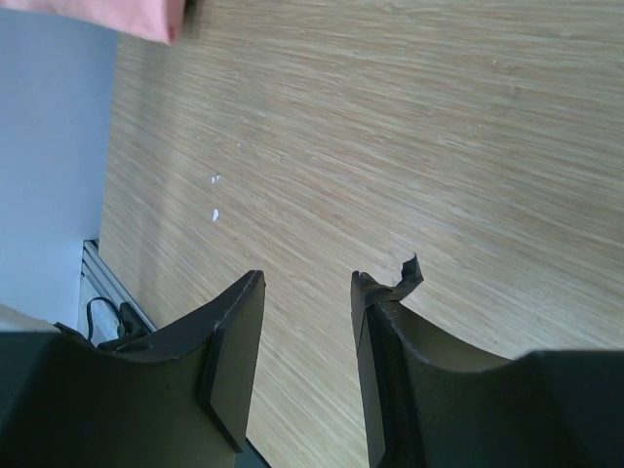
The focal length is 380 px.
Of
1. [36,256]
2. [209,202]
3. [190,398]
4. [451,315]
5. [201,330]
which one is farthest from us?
[36,256]

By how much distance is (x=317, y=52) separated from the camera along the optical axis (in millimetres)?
328

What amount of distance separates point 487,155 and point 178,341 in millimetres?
226

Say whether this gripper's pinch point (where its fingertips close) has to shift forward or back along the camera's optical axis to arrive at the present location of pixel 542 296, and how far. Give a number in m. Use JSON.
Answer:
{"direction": "forward", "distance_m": 0.076}

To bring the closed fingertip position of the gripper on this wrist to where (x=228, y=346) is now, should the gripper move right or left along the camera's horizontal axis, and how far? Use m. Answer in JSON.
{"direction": "left", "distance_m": 0.017}

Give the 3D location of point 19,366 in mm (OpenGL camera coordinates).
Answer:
(-25, -11, -33)

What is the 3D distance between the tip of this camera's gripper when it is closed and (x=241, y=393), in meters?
0.054

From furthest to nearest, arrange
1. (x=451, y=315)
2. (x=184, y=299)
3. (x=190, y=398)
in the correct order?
1. (x=184, y=299)
2. (x=451, y=315)
3. (x=190, y=398)

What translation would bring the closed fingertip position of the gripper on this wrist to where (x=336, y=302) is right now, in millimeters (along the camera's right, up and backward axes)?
(23, -43, -185)

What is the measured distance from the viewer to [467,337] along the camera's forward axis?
25.8 cm

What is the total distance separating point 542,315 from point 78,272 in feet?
2.763

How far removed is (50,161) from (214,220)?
0.413 metres

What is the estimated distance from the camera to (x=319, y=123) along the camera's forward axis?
1.091 feet

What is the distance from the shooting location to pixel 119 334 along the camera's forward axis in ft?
2.114

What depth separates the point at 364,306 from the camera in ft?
0.398

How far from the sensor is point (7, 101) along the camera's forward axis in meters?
0.581

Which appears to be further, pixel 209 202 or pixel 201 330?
pixel 209 202

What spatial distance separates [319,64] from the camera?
0.328 m

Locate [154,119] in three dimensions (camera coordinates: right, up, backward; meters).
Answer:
(-0.224, 0.161, -0.535)

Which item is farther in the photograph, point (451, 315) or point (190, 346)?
point (451, 315)

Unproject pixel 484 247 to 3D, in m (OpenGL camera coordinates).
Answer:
(0.111, -0.009, -0.247)

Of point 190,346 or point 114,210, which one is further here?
point 114,210

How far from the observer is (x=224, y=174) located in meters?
0.431

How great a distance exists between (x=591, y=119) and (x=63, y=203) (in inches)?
31.24

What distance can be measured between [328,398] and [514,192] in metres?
0.239

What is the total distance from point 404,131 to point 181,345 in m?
0.245

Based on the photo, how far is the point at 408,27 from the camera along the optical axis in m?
0.271
